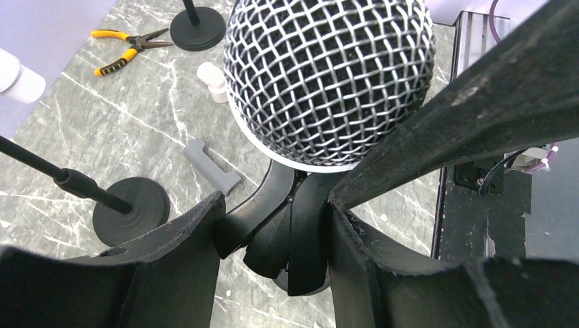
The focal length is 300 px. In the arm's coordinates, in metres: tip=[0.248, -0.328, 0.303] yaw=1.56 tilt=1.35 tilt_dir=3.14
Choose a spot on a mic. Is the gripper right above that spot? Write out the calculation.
Mic: pixel (328, 66)
Where the gripper would land: (276, 200)
Error right in the picture ~ 0.018 m
Error up in the picture ~ -0.001 m
Picture right, in the arm's axes = (cos(yaw), sin(yaw)) = (cos(1.56), sin(1.56)) = (0.011, 1.000)
Picture up, in the arm's axes = (-sin(yaw), cos(yaw)) = (-1.000, 0.011)
Move = error right * picture right + error up * picture up = 0.018 * (0.011, 1.000) + (-0.001) * (-1.000, 0.011) = (0.001, 0.018) m
New position = tip + move = (0.248, -0.328) + (0.001, 0.018) = (0.249, -0.310) m
Distance to move = sqrt(0.001**2 + 0.018**2) = 0.018 m
Lined up (within 0.02 m)? 0.018 < 0.02, so yes
